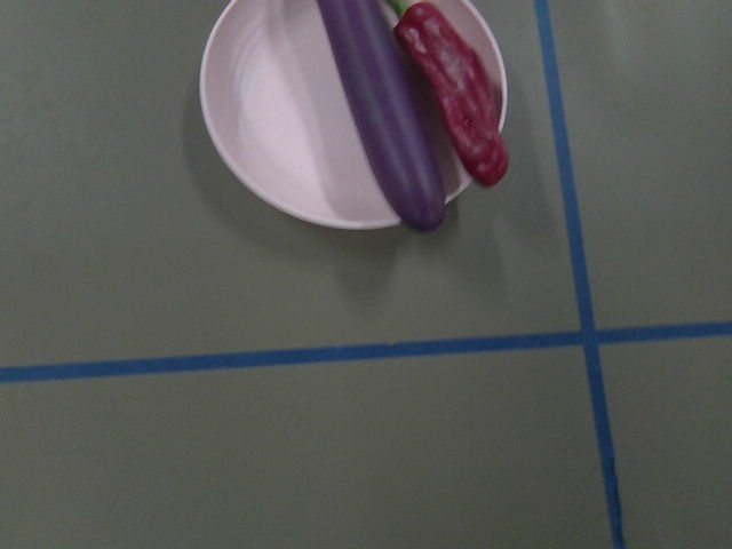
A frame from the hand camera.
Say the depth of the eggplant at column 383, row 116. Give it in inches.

around 12.4 inches

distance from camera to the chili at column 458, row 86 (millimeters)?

around 327 millimeters

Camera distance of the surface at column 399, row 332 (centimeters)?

around 34.9 centimeters

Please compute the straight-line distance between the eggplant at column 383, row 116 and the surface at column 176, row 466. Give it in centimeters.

around 24.9 centimeters

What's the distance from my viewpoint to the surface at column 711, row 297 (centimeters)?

around 36.3 centimeters

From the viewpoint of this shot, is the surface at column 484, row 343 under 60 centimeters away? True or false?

true

